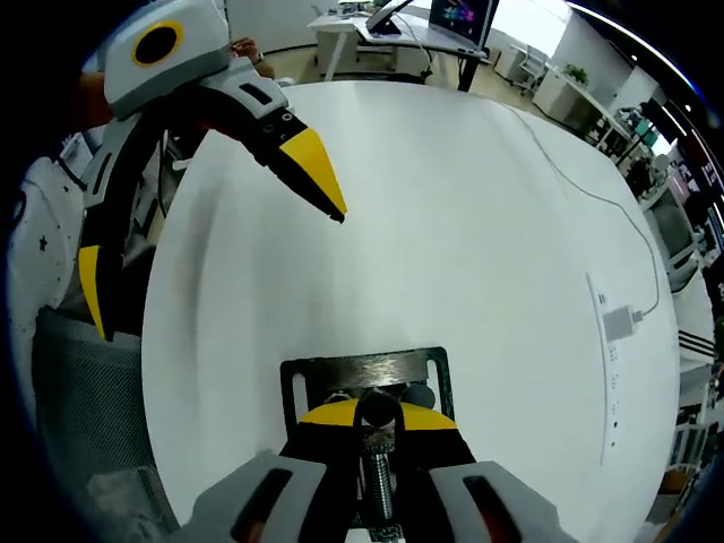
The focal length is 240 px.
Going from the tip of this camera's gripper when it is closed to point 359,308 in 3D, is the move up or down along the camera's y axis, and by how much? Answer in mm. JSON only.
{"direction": "up", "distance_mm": 44}

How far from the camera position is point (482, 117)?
0.340 metres

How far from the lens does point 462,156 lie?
0.932ft

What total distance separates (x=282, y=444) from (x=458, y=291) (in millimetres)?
209

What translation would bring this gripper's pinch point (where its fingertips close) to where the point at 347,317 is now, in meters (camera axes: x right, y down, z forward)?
(-0.025, -0.037, 0.075)

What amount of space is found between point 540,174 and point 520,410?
35.9 centimetres

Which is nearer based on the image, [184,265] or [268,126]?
[268,126]

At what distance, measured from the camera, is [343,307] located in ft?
0.665

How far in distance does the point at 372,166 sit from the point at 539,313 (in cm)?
25.4

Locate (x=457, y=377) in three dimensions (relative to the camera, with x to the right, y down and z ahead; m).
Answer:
(0.074, 0.078, 0.190)

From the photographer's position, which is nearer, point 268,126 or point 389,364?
point 268,126

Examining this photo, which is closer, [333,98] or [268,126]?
[268,126]

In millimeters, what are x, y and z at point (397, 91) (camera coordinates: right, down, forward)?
(47, -375, 342)

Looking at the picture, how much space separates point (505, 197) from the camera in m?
0.266

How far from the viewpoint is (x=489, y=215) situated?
25.2 centimetres

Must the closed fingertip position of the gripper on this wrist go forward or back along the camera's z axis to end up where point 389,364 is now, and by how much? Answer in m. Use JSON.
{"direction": "forward", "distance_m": 0.023}

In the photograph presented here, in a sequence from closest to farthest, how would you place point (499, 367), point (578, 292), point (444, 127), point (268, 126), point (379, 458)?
point (268, 126) → point (379, 458) → point (499, 367) → point (578, 292) → point (444, 127)

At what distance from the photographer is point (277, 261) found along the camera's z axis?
211mm

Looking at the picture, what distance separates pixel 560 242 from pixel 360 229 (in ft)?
0.896

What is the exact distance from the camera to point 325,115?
0.966 feet

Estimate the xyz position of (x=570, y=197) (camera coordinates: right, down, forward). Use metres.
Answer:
(0.350, -0.160, 0.295)

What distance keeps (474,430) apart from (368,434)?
110 mm

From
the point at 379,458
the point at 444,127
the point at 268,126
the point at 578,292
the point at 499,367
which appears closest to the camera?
the point at 268,126

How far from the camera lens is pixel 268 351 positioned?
18.4cm

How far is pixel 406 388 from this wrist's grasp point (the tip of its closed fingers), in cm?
1.6

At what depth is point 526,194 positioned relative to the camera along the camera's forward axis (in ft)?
0.904

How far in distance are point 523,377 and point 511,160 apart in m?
0.322
